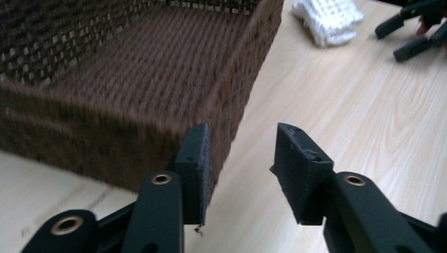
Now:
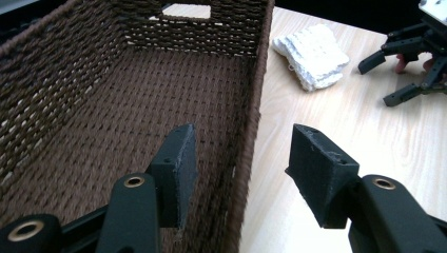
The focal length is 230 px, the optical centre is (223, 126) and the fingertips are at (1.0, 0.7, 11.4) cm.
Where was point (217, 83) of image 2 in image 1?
[235, 33]
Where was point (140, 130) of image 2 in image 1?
[161, 61]
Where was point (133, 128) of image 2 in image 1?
[154, 59]
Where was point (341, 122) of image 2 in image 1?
[348, 73]
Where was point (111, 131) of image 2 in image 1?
[135, 60]
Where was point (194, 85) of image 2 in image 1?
[213, 33]
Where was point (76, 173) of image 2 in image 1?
[102, 85]
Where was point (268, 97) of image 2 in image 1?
[280, 48]
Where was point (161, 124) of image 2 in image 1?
[179, 59]
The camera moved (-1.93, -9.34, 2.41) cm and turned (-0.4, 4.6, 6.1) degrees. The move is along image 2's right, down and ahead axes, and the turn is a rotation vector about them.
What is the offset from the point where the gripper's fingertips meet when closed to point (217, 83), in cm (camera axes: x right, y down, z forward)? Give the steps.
In image 1: (235, 33)
Lens distortion: small
With the camera's turn undone = (235, 33) rotated by (0.4, -4.6, -6.1) degrees = (206, 31)
Shift in y = 31 - 83 = -52 px
Pixels from centre = 31 - 126 = -95 px
Depth = (focal length * move down - pixels from centre * move ahead) / shift = (230 * (-9.34) - (-95) * 2.41) / (-52) = (-2148.2 - (-228.95)) / (-52) = -1919.25 / (-52) = 36.9 cm
Right of the camera = (x - centre x) * depth / focal length = (217 - 223) * 36.9 / 230 = -1.0 cm
Down from the camera = (y - centre y) * depth / focal length = (83 - 126) * 36.9 / 230 = -6.9 cm
Offset = (right, down, depth) - fingertips = (-1.0, -6.9, 36.9) - (1.0, 0.7, 11.4) = (-2.0, -7.6, 25.5) cm
Is that point where the fingertips would close? no
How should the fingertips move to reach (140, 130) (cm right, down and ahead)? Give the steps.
In image 1: (161, 61)
Lens distortion: small
With the camera's turn undone = (161, 61) rotated by (0.4, -4.6, -6.1) degrees = (134, 66)
Shift in y = 66 - 130 = -64 px
Pixels from centre = 66 - 126 = -60 px
Depth = (focal length * move down - pixels from centre * move ahead) / shift = (230 * (-9.34) - (-60) * 2.41) / (-64) = (-2148.2 - (-144.6)) / (-64) = -2003.6 / (-64) = 31.3 cm
Right of the camera = (x - centre x) * depth / focal length = (140 - 223) * 31.3 / 230 = -11.3 cm
Down from the camera = (y - centre y) * depth / focal length = (130 - 126) * 31.3 / 230 = 0.5 cm
Offset = (right, down, depth) - fingertips = (-11.3, 0.5, 31.3) - (1.0, 0.7, 11.4) = (-12.3, -0.2, 19.9) cm
Is that point where the fingertips would close? no
